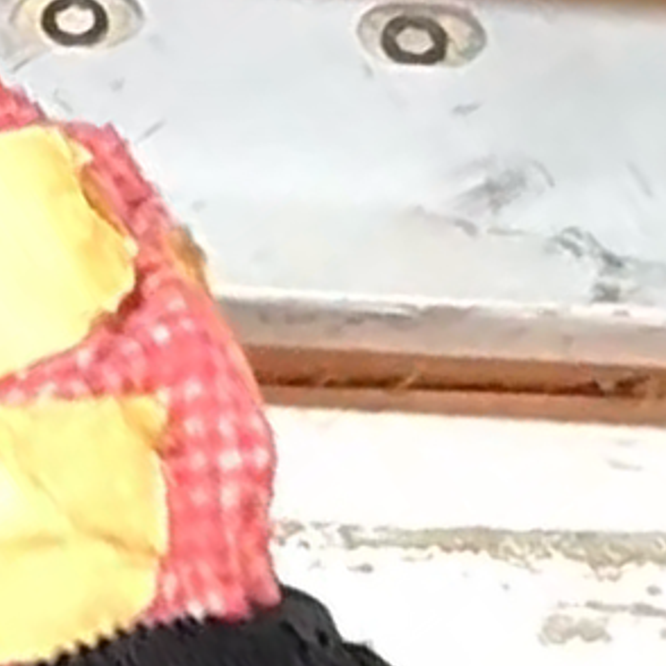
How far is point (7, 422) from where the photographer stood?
0.19m

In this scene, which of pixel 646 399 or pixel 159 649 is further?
pixel 646 399

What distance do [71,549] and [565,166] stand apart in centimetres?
18.0

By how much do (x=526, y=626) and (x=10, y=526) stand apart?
0.18 m

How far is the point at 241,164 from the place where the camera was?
33.8 cm

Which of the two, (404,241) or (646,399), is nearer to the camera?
(404,241)

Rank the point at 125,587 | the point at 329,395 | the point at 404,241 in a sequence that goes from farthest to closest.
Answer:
the point at 329,395, the point at 404,241, the point at 125,587

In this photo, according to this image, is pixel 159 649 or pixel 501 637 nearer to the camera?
pixel 159 649

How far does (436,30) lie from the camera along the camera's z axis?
36.2cm

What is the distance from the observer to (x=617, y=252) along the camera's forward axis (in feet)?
1.09

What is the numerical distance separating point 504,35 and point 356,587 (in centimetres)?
12.4

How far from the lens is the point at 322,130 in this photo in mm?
345

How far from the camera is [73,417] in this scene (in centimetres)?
19.1

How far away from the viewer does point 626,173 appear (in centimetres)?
34.3

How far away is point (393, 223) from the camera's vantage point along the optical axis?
13.08 inches

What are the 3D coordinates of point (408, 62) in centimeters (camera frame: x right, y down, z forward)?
(1.7, -5.9, 35.5)

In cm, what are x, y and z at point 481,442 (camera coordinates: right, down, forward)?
(3.3, 2.4, 36.9)

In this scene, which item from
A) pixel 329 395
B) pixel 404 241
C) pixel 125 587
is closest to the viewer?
pixel 125 587

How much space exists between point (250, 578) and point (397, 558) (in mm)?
152

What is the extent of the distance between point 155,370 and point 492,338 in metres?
0.14

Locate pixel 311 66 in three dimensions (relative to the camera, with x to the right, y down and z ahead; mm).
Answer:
(-5, -58, 353)

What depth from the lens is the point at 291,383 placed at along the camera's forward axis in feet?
1.23
